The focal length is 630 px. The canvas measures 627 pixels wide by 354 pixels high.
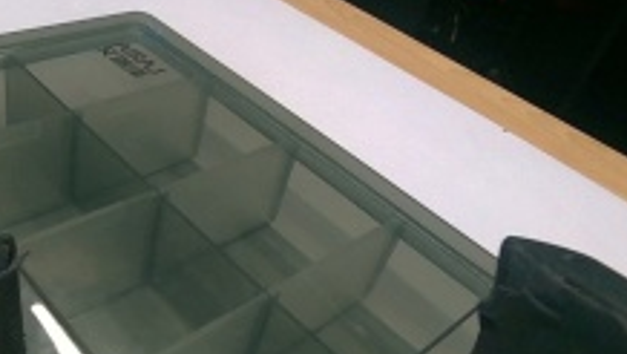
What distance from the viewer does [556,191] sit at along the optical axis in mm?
339

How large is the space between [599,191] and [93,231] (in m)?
0.274

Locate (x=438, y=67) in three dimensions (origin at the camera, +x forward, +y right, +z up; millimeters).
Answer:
(479, 86, 77)

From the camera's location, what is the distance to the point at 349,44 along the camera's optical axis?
16.72 inches

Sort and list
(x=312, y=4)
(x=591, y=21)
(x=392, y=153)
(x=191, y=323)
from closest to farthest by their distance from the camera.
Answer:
(x=191, y=323), (x=392, y=153), (x=312, y=4), (x=591, y=21)

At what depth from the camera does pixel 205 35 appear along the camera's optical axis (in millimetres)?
379

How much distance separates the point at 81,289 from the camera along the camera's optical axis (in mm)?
182

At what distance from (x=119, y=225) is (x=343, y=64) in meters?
0.244

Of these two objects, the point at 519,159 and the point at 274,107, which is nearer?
the point at 274,107

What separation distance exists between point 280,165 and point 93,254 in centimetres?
7.7

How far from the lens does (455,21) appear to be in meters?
1.892

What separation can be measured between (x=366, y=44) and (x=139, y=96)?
28.4 centimetres

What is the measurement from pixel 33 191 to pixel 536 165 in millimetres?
259

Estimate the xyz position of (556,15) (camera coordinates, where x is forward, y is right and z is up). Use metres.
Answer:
(1.712, 0.585, 0.392)

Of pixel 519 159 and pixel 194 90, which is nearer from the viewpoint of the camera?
pixel 194 90

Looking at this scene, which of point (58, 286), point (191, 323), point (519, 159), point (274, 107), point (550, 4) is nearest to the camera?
point (58, 286)

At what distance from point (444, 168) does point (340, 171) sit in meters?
0.120

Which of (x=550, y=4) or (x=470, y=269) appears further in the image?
(x=550, y=4)

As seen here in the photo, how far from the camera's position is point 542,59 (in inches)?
67.96

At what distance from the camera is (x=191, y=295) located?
0.628 feet

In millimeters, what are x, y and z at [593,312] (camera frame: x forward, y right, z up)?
(81, 33, -16)

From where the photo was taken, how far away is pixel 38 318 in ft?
0.420

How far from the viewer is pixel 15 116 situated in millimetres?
228
